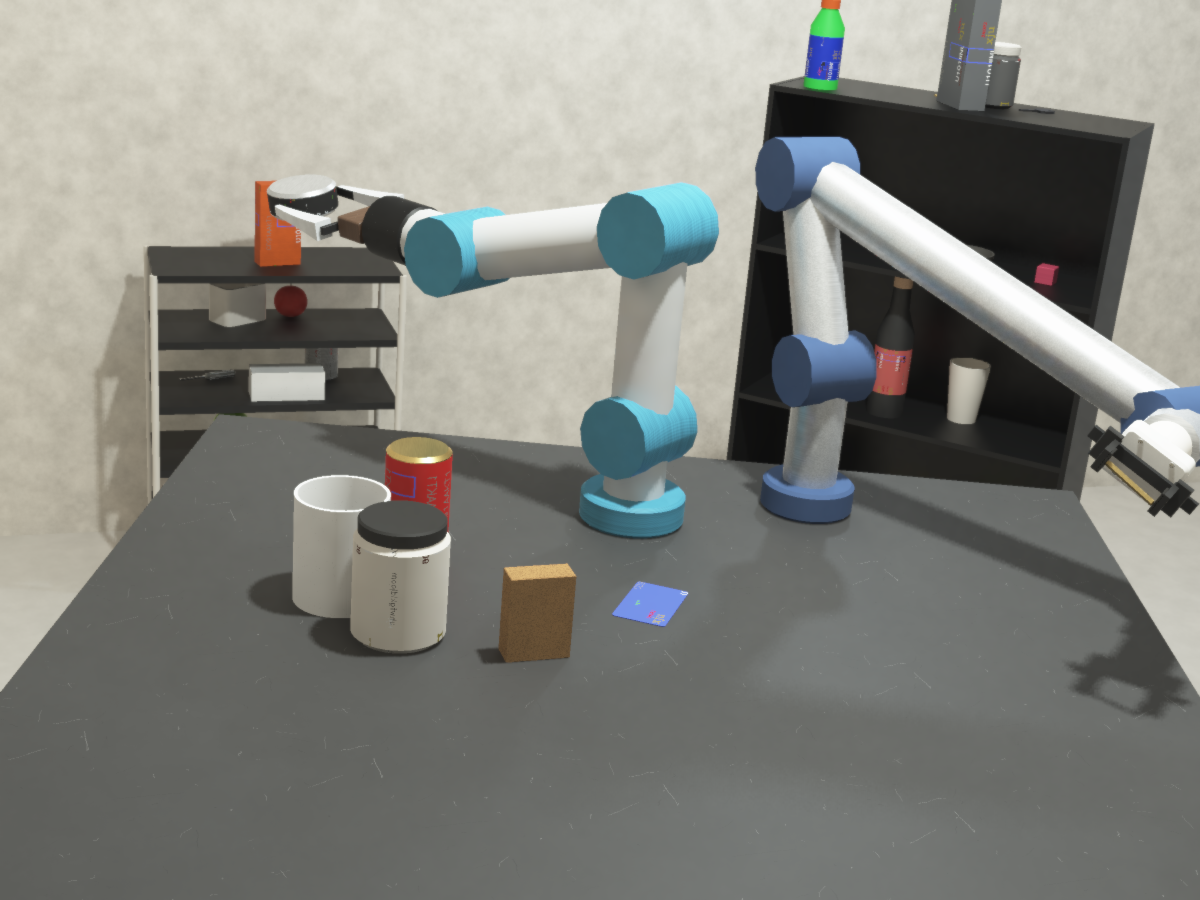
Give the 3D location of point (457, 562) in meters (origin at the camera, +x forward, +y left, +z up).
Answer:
(1.682, 0.146, -0.115)

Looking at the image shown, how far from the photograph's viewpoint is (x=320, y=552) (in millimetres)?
1522

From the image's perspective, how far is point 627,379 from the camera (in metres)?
1.74

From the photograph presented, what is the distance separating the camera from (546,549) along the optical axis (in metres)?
1.73

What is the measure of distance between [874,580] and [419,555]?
0.52m

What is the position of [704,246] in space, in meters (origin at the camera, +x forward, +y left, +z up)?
(1.714, -0.109, 0.212)

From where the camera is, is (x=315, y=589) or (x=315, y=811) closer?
(x=315, y=811)

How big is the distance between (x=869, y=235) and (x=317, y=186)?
27.24 inches

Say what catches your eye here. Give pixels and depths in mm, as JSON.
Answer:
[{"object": "card", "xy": [650, 604], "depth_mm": 1624}, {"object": "jar", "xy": [400, 576], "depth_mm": 1455}]

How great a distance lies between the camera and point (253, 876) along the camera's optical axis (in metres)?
1.16

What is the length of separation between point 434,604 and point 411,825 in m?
0.28

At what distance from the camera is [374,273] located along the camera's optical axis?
11.369 feet

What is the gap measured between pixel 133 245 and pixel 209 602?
2278 millimetres

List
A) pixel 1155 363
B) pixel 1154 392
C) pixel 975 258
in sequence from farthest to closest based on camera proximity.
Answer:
pixel 1155 363 > pixel 975 258 > pixel 1154 392

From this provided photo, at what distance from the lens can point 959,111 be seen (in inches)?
97.00

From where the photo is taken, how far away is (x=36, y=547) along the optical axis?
3755mm

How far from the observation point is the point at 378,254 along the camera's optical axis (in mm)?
1910

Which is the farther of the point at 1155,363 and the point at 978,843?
the point at 1155,363
